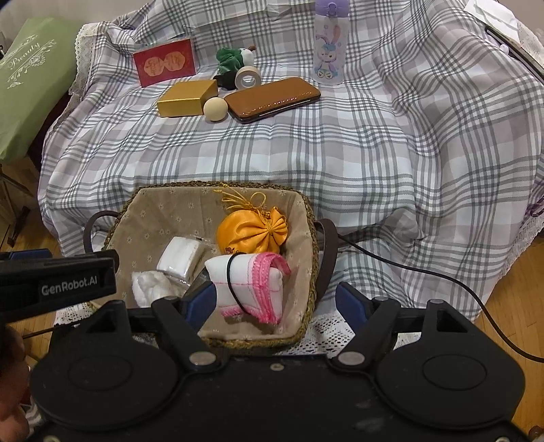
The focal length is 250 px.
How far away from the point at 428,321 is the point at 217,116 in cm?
38.4

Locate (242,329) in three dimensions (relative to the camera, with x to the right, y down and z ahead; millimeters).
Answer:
(-43, 122, 277)

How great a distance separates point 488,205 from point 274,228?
27.3 cm

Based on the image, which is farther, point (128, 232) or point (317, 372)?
point (128, 232)

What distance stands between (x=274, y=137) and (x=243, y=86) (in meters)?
0.18

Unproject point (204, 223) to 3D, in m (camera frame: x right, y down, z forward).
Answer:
(-0.103, -0.002, 0.341)

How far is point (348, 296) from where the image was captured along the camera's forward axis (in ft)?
0.37

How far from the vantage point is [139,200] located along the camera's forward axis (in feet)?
1.00

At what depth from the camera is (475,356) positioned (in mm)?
46

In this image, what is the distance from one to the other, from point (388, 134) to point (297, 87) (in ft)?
0.59

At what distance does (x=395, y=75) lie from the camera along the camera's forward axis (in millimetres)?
357

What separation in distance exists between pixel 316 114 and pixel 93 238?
0.42 metres

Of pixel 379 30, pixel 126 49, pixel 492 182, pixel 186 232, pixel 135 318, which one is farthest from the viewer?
pixel 126 49

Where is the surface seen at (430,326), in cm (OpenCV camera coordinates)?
(4.9, 3.3, 6.7)

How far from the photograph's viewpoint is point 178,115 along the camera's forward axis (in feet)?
1.26

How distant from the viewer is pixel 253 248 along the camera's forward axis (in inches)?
11.65

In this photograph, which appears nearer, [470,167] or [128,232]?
[470,167]

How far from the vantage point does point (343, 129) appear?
34.3cm

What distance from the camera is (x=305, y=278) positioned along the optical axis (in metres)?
0.24

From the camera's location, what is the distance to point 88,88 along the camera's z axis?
41.9 centimetres

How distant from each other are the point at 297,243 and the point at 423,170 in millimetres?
200

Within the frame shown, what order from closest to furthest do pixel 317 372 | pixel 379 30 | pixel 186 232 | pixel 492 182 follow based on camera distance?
pixel 317 372
pixel 492 182
pixel 186 232
pixel 379 30

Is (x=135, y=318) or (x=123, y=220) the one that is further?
(x=123, y=220)
